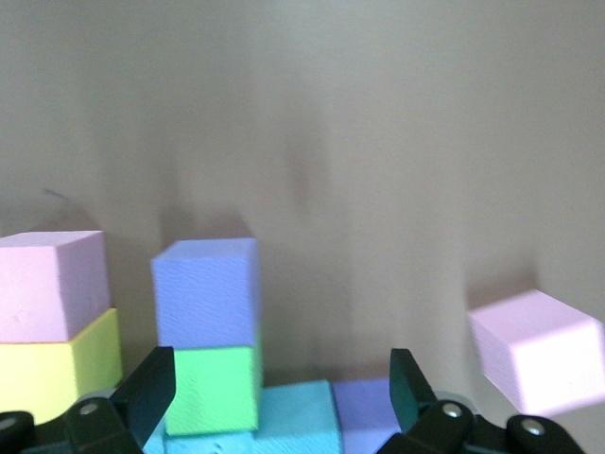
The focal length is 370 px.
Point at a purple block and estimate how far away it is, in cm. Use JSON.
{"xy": [206, 279], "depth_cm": 22.8}
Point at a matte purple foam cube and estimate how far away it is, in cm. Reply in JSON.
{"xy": [541, 349], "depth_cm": 25.1}
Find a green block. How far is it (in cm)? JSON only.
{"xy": [219, 380], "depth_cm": 23.6}
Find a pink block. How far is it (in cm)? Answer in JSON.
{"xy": [53, 271], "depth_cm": 22.3}
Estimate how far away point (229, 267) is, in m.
0.23
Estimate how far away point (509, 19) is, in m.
0.27
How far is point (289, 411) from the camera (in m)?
0.27
